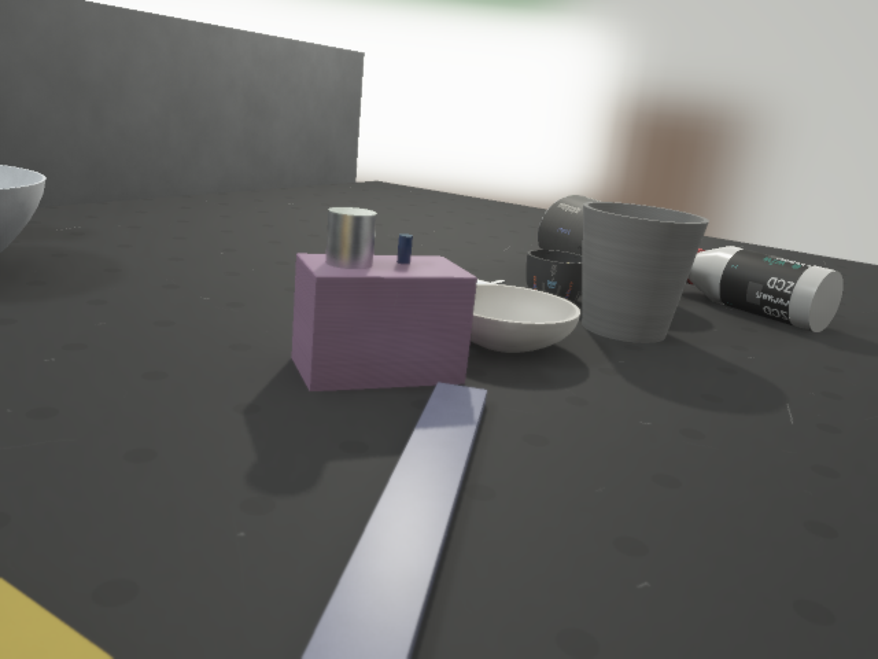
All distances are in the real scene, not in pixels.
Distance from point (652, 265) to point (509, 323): 111 mm
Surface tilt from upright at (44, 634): 90 deg
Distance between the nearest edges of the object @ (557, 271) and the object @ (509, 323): 64 mm
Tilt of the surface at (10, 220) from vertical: 29 deg
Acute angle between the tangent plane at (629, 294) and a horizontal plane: 81 deg
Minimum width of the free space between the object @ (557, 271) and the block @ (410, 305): 150 mm
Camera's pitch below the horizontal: 17 deg
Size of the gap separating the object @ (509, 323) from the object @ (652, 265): 29 mm
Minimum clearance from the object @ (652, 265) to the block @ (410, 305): 116 mm
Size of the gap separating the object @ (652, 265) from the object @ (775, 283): 93 mm
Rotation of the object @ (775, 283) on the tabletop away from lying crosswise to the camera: 52 deg
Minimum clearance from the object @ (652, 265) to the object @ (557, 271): 18 mm
